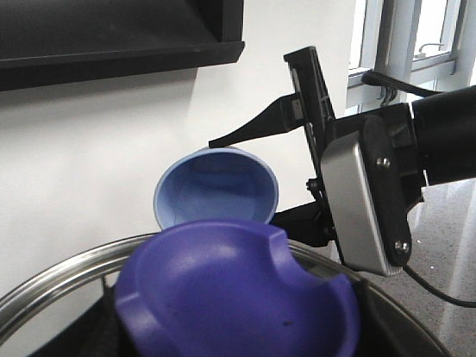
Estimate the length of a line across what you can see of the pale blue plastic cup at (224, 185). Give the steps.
Physical span ≈ 8.8 cm
Edge pixels: (155, 190), (276, 183)
Span in pixels = √((276 − 155)² + (190 − 183)²) = 121 px
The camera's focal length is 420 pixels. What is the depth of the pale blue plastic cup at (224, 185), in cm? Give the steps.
Distance from the camera = focal length × physical span ÷ span in pixels = 420 × 8.8 ÷ 121 = 30.5 cm
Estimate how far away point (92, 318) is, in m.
0.075
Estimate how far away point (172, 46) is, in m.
0.414
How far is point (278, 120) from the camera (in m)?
0.291
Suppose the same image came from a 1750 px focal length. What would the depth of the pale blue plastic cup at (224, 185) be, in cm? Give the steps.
Distance from the camera = focal length × physical span ÷ span in pixels = 1750 × 8.8 ÷ 121 = 127.3 cm
